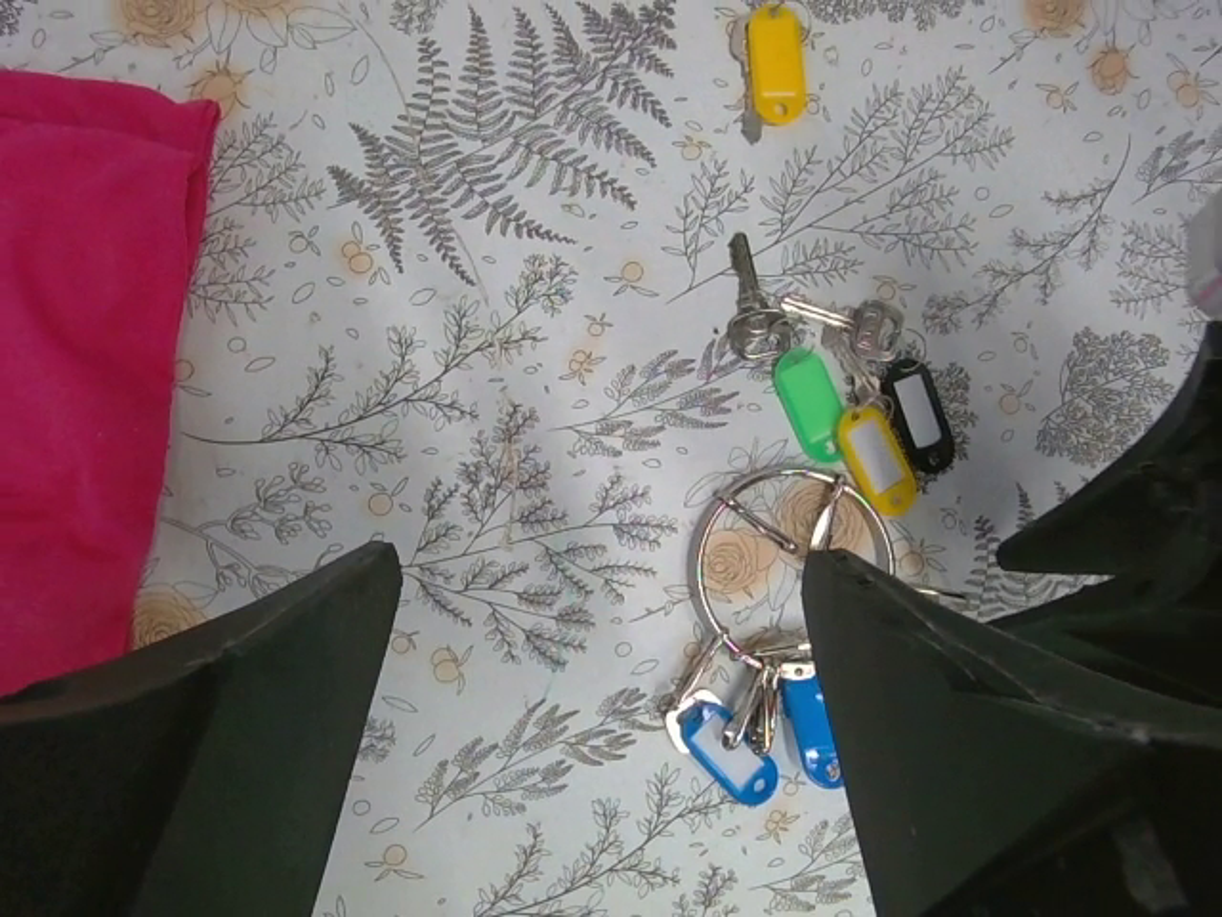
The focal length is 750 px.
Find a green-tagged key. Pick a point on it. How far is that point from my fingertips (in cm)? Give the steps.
Where the fingertips would meet: pixel (596, 562), depth: about 14.9 cm
Green-tagged key: pixel (808, 396), depth: about 30.2 cm
Forward = object depth - fingertip depth = 30.2 - 14.9 = 15.3 cm
Right of the fingertips: about 8.2 cm
Down from the fingertips: about -4.8 cm
Total distance = sqrt(forward^2 + right^2 + down^2) = sqrt(15.3^2 + 8.2^2 + (-4.8)^2) = 18.0 cm
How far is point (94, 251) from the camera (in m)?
0.255
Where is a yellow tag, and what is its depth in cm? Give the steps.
Pixel: (774, 29)
Opposite edges: (749, 66), (802, 63)
Apparent span = sqrt((802 - 749)^2 + (66 - 63)^2) = 53 px
Real span: about 2.2 cm
Distance from the camera = focal length * real span / apparent span = 750 * 2.2 / 53 = 31.1 cm
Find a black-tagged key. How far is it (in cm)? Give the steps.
Pixel: (919, 419)
Opposite edges: (897, 362), (939, 472)
Apparent span = sqrt((939 - 897)^2 + (472 - 362)^2) = 118 px
Real span: about 4.9 cm
Distance from the camera = focal length * real span / apparent span = 750 * 4.9 / 118 = 31.1 cm
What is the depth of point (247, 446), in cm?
28.0
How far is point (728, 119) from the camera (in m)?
0.304
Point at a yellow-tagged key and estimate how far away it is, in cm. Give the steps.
Pixel: (871, 449)
Opposite edges: (850, 409), (902, 513)
Apparent span = sqrt((902 - 850)^2 + (513 - 409)^2) = 116 px
Real span: about 4.8 cm
Distance from the camera = focal length * real span / apparent span = 750 * 4.8 / 116 = 31.0 cm
